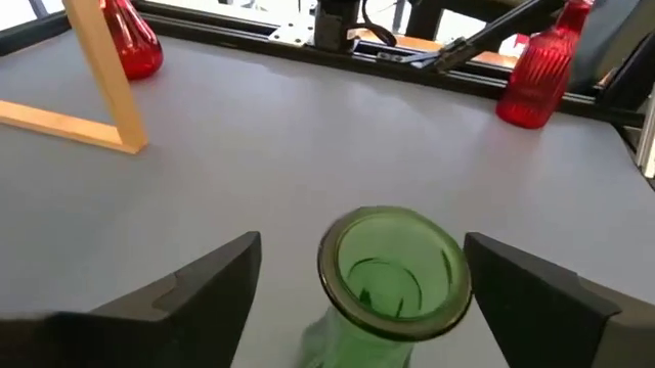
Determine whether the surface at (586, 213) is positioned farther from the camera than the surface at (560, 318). yes
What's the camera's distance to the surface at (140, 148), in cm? 28.8
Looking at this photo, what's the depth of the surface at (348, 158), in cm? 30.6
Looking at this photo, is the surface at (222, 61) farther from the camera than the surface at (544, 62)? yes
